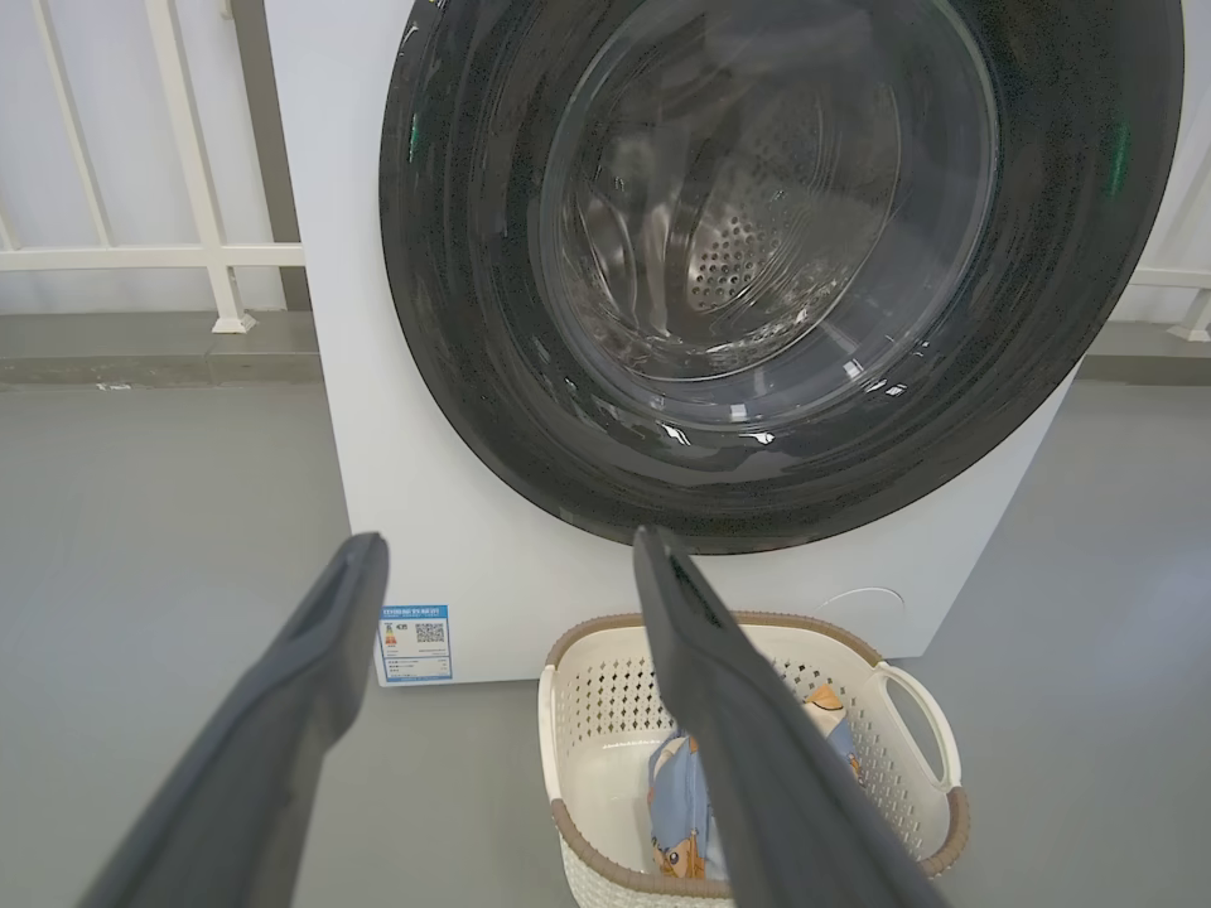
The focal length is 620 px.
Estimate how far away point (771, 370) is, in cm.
49.0
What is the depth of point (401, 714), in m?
0.61
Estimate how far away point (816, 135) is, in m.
0.40
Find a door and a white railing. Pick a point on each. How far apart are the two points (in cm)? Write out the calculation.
Door: pixel (479, 378), depth: about 41.0 cm
White railing: pixel (13, 257), depth: about 107.8 cm
Difference across the image: about 93.5 cm
Depth difference = 107.8 - 41.0 = 66.8 cm
Straight-line distance = sqrt(difference across the image^2 + depth difference^2) = sqrt(93.5^2 + 66.8^2) = 114.9 cm
